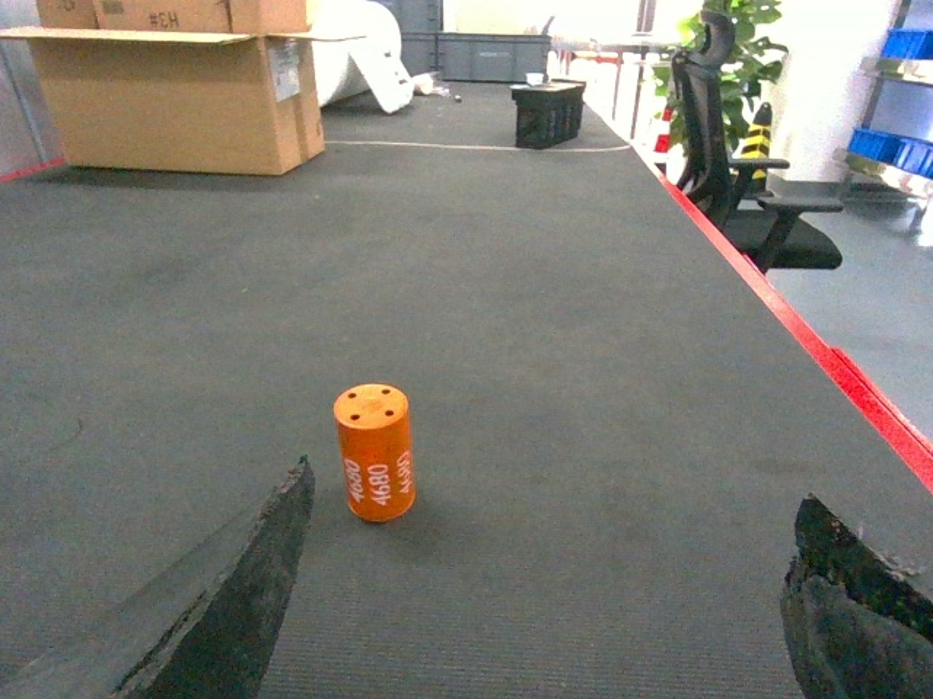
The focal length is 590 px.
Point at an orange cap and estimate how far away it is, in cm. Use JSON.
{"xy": [375, 453], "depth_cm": 35.0}
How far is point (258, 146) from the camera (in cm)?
112.6
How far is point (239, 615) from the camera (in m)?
0.08
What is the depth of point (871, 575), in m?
0.08
